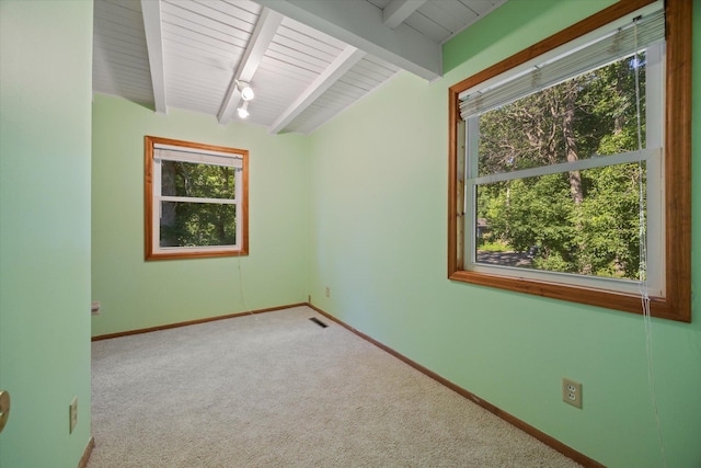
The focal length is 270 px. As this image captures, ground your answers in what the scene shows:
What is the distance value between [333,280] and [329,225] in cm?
70

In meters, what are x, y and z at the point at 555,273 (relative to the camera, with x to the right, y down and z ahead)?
(1.16, 0.22, 1.53)

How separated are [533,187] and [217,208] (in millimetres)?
3384

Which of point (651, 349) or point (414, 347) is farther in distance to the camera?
point (414, 347)

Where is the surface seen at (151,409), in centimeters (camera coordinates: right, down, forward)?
(-128, 113, 174)

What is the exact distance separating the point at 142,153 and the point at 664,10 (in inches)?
159

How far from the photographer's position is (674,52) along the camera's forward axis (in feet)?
3.54

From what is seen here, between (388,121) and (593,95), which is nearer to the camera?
(593,95)

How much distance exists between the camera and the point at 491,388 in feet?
5.66

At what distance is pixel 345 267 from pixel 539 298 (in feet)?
6.64

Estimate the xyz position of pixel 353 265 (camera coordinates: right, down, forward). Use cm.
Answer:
(3, 36, 306)

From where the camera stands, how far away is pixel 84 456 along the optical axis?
131 centimetres

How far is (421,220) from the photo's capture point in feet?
7.24

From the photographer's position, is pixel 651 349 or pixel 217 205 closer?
pixel 651 349

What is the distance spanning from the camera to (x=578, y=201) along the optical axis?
1440 millimetres

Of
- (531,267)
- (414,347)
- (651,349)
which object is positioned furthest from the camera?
(414,347)

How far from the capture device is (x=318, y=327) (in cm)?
317

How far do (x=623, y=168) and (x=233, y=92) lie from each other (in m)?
2.95

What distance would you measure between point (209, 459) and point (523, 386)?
1.74 meters

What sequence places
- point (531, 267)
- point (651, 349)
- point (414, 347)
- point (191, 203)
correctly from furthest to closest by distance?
1. point (191, 203)
2. point (414, 347)
3. point (531, 267)
4. point (651, 349)

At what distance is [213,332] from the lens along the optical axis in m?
3.00

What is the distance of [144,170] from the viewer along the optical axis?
9.78ft

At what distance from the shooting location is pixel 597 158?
1356 millimetres
